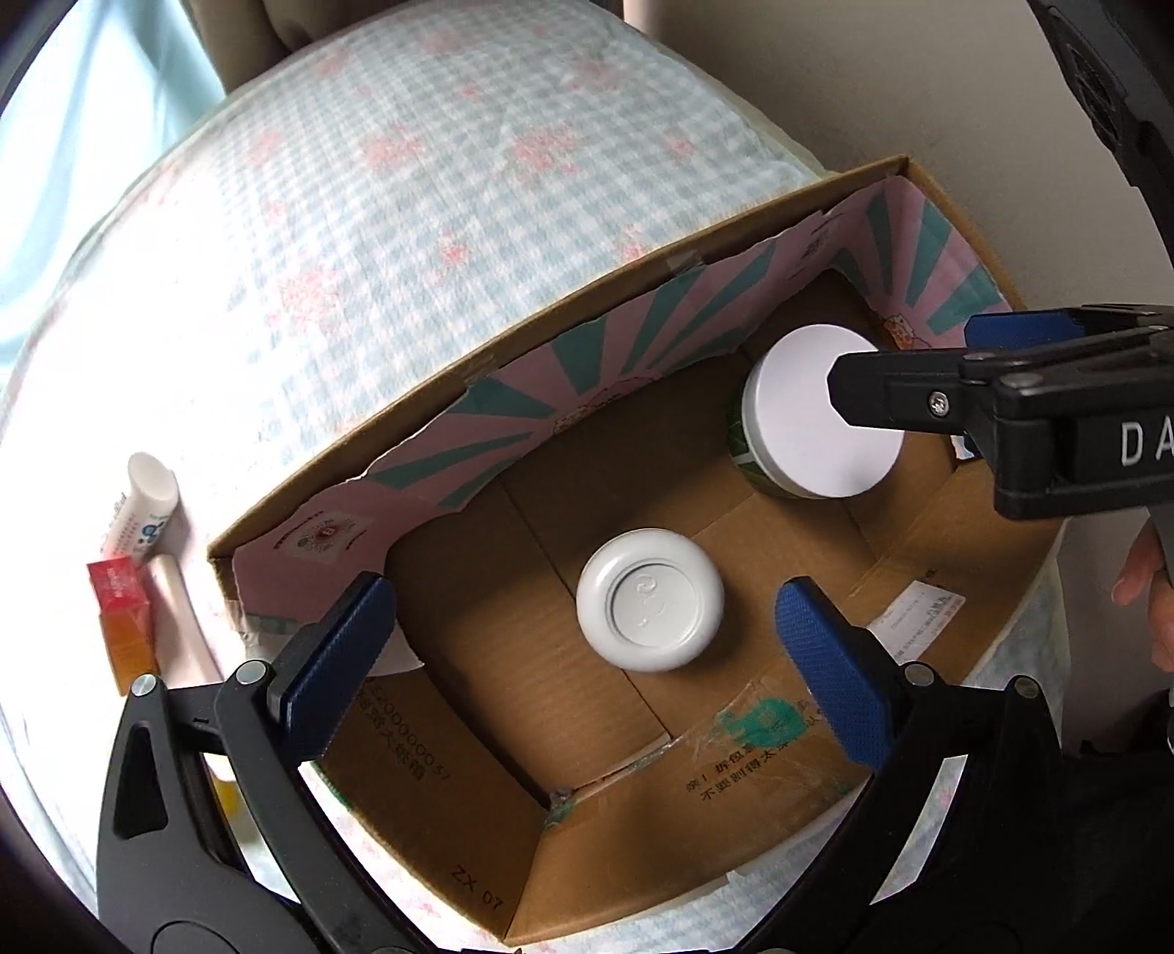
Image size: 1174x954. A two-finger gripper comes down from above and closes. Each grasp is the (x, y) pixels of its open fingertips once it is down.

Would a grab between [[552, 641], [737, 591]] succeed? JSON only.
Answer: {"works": true}

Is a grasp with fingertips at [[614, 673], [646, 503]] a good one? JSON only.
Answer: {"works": true}

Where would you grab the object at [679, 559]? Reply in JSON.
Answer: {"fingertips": [[554, 618], [727, 576]]}

